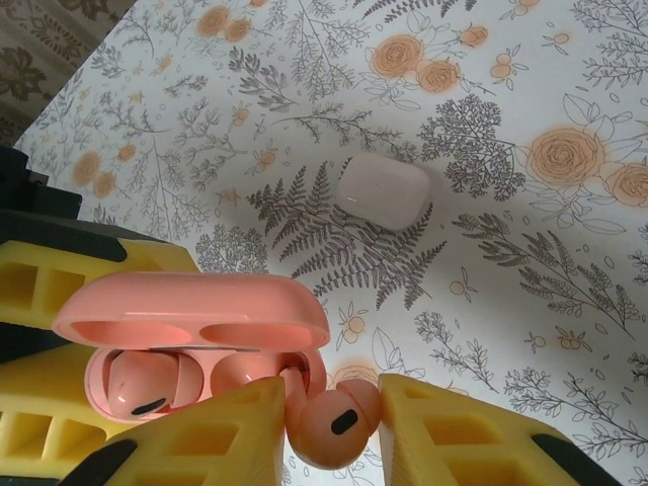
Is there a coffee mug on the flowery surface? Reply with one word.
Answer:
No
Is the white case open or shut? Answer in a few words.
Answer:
It is shut.
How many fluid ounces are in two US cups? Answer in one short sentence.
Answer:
Two US cups hold 16 fluid ounces.
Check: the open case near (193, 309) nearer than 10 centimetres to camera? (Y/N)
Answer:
Y.
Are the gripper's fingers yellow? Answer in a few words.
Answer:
Yes, they are yellow.
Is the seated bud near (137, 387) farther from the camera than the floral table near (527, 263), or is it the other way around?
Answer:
The floral table.
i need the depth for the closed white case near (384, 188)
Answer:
25.7 centimetres.
